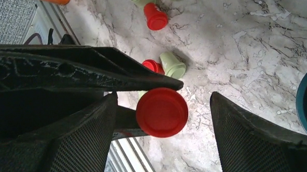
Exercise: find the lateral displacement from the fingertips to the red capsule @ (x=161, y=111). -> 0.2 centimetres right
